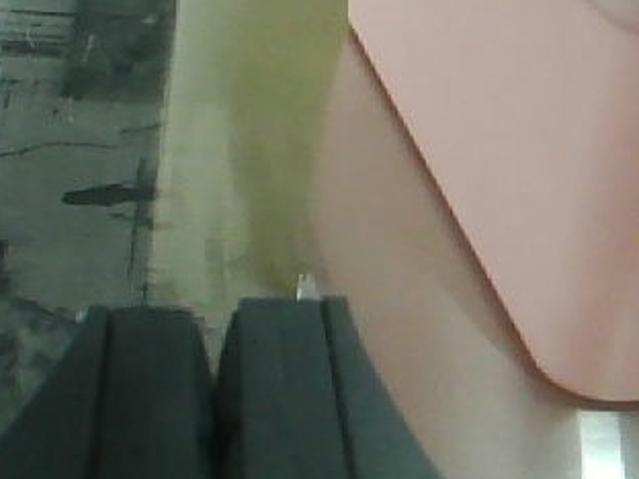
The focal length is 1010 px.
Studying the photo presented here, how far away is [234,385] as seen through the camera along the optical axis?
93mm

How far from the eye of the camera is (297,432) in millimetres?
88

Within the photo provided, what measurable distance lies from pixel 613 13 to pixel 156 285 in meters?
0.12

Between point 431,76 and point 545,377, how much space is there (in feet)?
0.33

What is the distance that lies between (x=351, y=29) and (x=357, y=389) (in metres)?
0.31

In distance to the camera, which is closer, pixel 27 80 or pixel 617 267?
pixel 617 267

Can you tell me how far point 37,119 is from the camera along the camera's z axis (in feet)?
1.00

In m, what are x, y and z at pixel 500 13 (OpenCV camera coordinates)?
(0.043, -0.054, 0.242)

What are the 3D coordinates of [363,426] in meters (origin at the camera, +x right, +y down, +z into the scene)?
(0.004, 0.016, 0.091)

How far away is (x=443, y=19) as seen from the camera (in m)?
0.28

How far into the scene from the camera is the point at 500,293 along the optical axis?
10.05 inches

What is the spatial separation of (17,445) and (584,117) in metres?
0.15

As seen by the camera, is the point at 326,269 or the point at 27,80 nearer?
the point at 326,269

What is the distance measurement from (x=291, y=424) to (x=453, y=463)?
0.13m

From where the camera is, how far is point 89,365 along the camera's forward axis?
95 mm

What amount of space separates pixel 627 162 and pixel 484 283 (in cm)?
7.2

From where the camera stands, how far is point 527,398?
23.2 cm

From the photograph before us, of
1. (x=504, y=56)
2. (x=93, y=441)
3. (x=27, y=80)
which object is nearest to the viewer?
(x=93, y=441)

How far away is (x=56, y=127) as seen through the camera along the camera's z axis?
0.30m

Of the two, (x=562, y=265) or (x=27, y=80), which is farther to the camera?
(x=27, y=80)

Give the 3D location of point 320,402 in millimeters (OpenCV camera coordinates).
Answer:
(0, 14, 93)

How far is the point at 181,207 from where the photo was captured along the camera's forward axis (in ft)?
0.90

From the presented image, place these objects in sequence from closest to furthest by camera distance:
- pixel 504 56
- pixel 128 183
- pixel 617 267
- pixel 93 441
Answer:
pixel 93 441 → pixel 617 267 → pixel 504 56 → pixel 128 183
